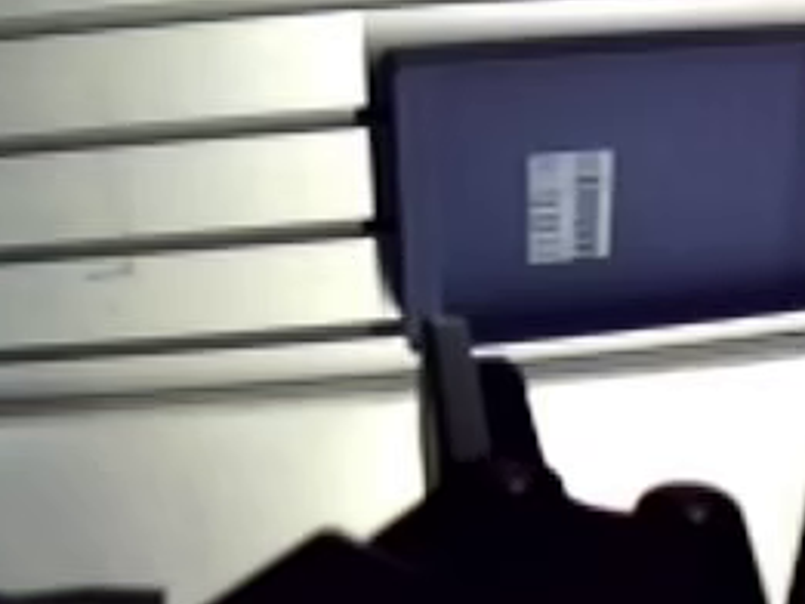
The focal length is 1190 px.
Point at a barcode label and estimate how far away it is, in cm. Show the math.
Pixel: (572, 177)
Edges: (528, 208), (612, 208)
Size in the image = 612 - 528 = 84 px
Actual size ≈ 3.7 cm
Distance = focal length · actual size / size in the image = 1190 · 3.7 / 84 = 52.4 cm
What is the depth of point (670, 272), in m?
0.51
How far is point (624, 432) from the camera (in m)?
0.55
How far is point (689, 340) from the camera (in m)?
0.54
